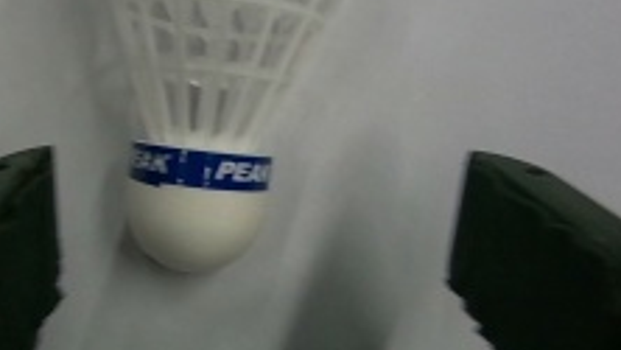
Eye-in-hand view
Question: Is the shuttlecock near column 211, row 113 in front of pixel column 367, row 175, as seen from the camera? Format: JSON
Answer: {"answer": true}

Question: Is pixel column 216, row 236 in front of pixel column 577, row 93, as seen from the camera? Format: JSON
Answer: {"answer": true}

Question: Is pixel column 409, row 74 in front of pixel column 152, row 177, as seen from the camera? Format: JSON
Answer: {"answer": false}

Question: How far are pixel column 227, row 337 and the shuttlecock near column 211, row 113 from each other, in centimeters? No need to be exact. Format: JSON
Answer: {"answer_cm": 5}

Question: Estimate the camera's range to pixel column 351, row 191. Use centimeters. No need to be exact. Format: JSON
Answer: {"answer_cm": 13}

Question: Using depth, how far is pixel column 367, row 175 from pixel column 216, row 236, in centimeters? No need to be exact. Format: JSON
Answer: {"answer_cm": 4}

